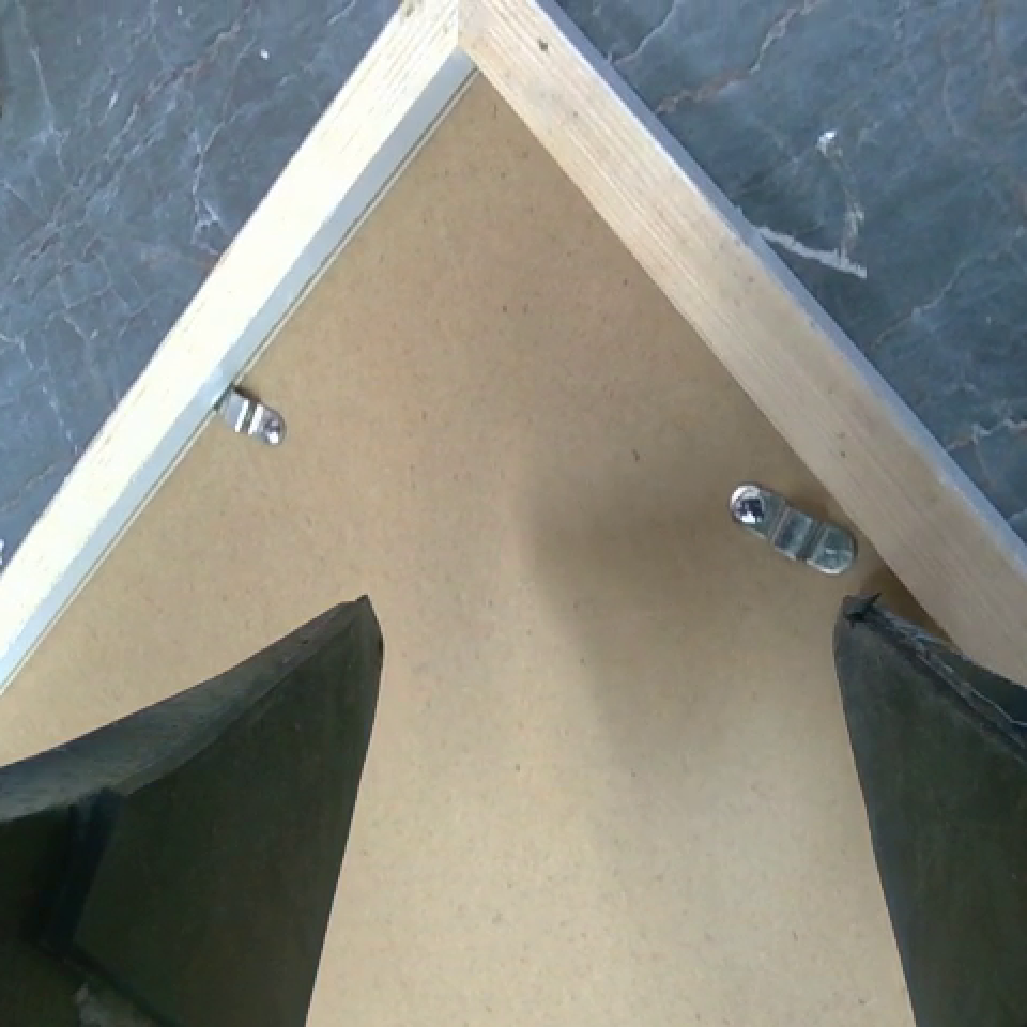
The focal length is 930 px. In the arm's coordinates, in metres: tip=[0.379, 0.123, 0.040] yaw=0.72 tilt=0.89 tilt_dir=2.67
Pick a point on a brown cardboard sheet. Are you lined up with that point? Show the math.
Brown cardboard sheet: pixel (610, 871)
Spot straight below the gripper: (666, 596)
Gap right in the picture ≈ -0.012 m
Gap up in the picture ≈ -0.056 m
Picture right, in the arm's axes = (cos(yaw), sin(yaw)) = (cos(0.72), sin(0.72)) = (0.752, 0.659)
Picture up, in the arm's axes = (-sin(yaw), cos(yaw)) = (-0.659, 0.752)
Move = gap right · picture right + gap up · picture up = -0.012 · (0.752, 0.659) + (-0.056) · (-0.659, 0.752) = (0.028, -0.050) m
Target = tip + move = (0.379, 0.123) + (0.028, -0.050) = (0.407, 0.073) m
Distance to move = √(0.028² + (-0.050)²) = 0.057 m
Lined up (within 0.02 m)? 0.057 ≥ 0.02, so no
